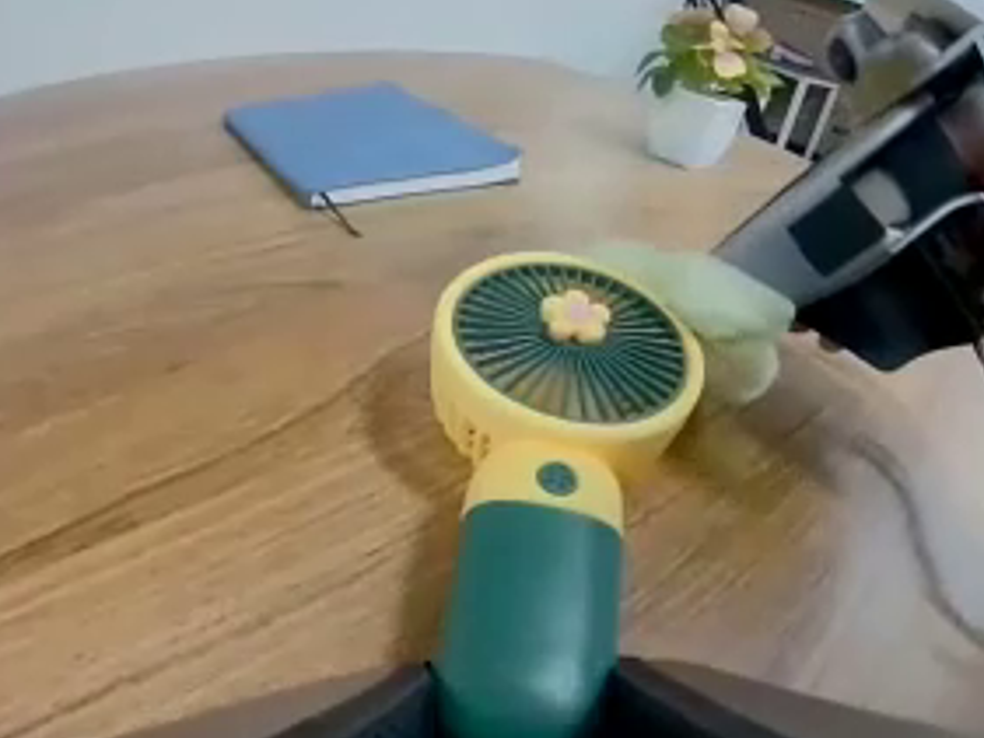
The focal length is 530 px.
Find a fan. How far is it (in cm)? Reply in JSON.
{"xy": [565, 375], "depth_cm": 12.6}
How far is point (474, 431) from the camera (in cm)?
12.8
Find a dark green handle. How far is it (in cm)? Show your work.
Location: (527, 655)
Opposite edges: (446, 626), (615, 659)
Size in pixels = √((615 - 446)² + (659 - 626)²) = 172 px
Actual size ≈ 3.4 cm
Distance = focal length × actual size / size in pixels = 530 × 3.4 / 172 = 10.5 cm
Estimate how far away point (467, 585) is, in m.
0.105
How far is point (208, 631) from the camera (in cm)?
10.9
